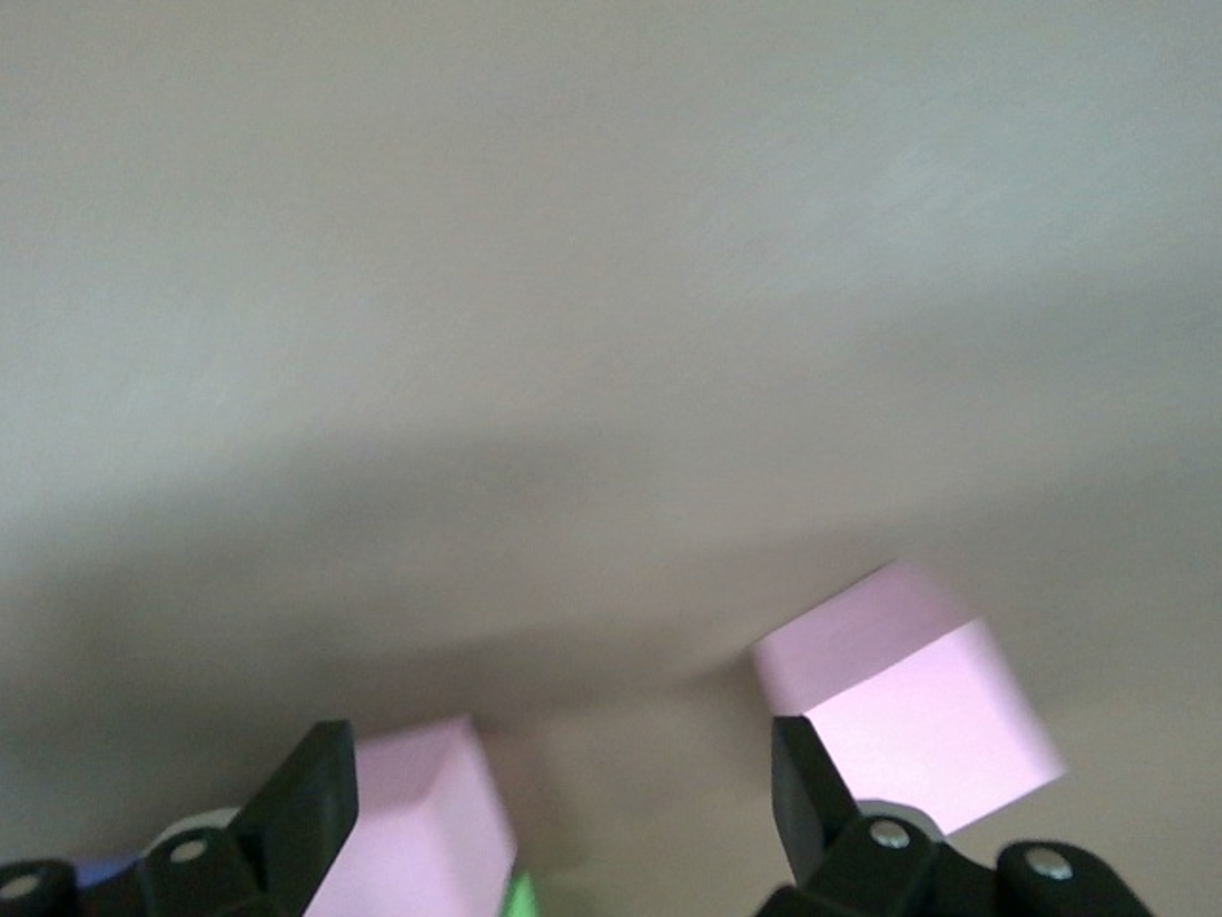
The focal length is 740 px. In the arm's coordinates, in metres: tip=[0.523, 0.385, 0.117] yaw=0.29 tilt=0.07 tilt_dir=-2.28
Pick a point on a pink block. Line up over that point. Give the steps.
Pink block: at (913, 702)
Going straight down, the gripper lands at: (601, 572)
Error right in the image ≈ 0.098 m
Error up in the image ≈ -0.023 m
Image right, in the arm's axes = (cos(yaw), sin(yaw)) = (cos(0.29), sin(0.29)) = (0.958, 0.286)
Image up, in the arm's axes = (-sin(yaw), cos(yaw)) = (-0.286, 0.958)
Move = error right × image right + error up × image up = 0.098 × (0.958, 0.286) + (-0.023) × (-0.286, 0.958) = (0.100, 0.006) m
New position = tip + move = (0.523, 0.385) + (0.100, 0.006) = (0.623, 0.391) m
Distance to move = √(0.100² + 0.006²) = 0.100 m
Lined up before moving (within 0.02 m)? 0.100 ≥ 0.02, so no
